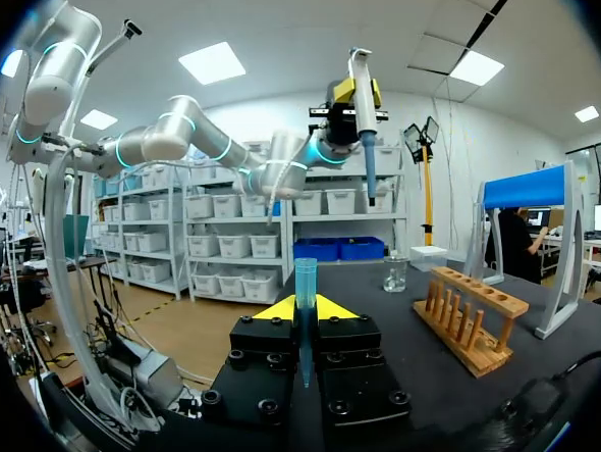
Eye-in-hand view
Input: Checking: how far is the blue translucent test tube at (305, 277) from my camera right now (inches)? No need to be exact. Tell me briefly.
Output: The blue translucent test tube at (305, 277) lies at roughly 4 in from the camera.
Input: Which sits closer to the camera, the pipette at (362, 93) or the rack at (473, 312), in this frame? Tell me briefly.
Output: Depth-wise, of the pipette at (362, 93) and the rack at (473, 312), the nearer is the pipette.
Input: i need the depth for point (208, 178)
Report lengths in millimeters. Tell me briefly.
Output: Point (208, 178) appears at a camera distance of 2180 mm.
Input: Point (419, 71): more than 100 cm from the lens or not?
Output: Yep.
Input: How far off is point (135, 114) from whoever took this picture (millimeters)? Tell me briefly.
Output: Point (135, 114) has a depth from the camera of 2384 mm.
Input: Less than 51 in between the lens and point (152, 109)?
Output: Nope.
